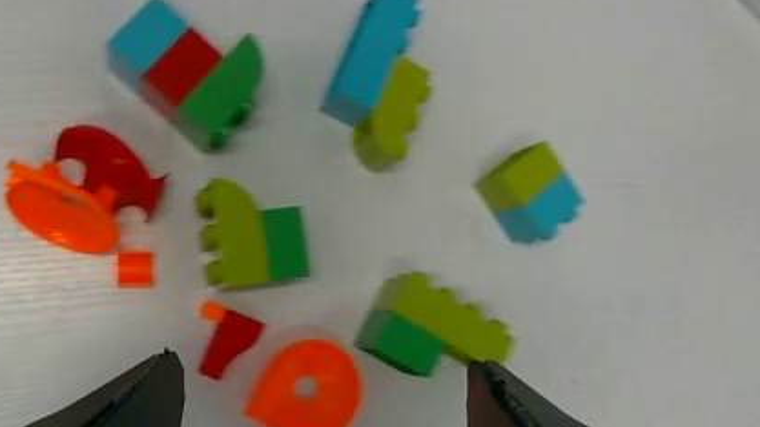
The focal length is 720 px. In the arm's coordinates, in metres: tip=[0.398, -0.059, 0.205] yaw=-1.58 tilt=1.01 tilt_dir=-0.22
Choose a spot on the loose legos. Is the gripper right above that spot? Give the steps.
Loose legos: pixel (254, 230)
Spot straight below the gripper: (214, 360)
Offset right in the image ~ 0.013 m
Offset up in the image ~ 0.056 m
Image right, in the arm's axes = (cos(yaw), sin(yaw)) = (cos(-1.58), sin(-1.58)) = (-0.009, -1.000)
Image up, in the arm's axes = (-sin(yaw), cos(yaw)) = (1.000, -0.009)
Move = offset right * image right + offset up * image up = 0.013 * (-0.009, -1.000) + 0.056 * (1.000, -0.009) = (0.056, -0.014) m
Target = tip + move = (0.398, -0.059) + (0.056, -0.014) = (0.454, -0.073) m
Length of the move = sqrt(0.056**2 + (-0.014)**2) = 0.058 m
Lined up (within 0.02 m)? 0.058 >= 0.02, so no
